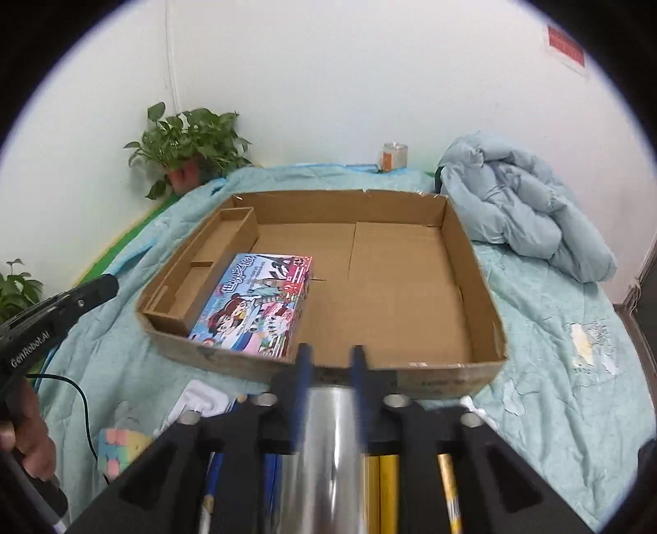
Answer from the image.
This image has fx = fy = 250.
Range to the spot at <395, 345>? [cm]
29.6 cm
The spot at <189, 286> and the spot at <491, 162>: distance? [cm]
62.8 cm
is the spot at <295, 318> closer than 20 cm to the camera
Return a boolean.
False
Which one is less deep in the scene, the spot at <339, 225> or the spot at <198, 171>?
The spot at <339, 225>
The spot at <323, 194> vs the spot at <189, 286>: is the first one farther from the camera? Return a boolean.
True
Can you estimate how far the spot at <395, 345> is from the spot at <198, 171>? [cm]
91.3 cm
